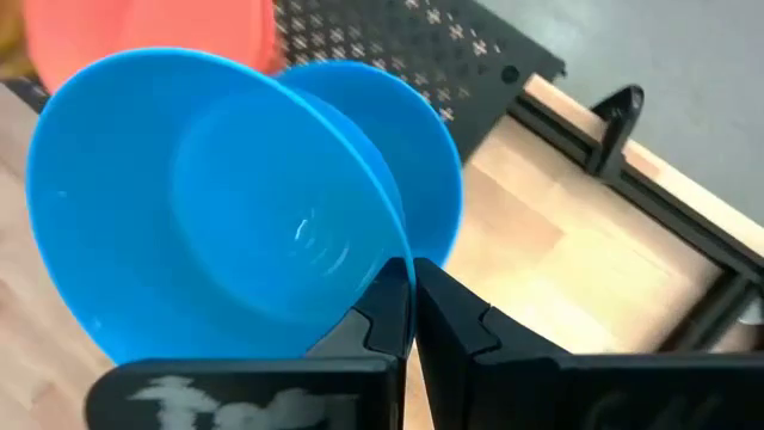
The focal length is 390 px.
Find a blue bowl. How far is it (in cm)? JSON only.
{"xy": [396, 118], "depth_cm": 17.7}
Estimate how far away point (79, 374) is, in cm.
39.9
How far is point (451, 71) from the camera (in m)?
0.22
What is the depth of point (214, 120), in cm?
13.5
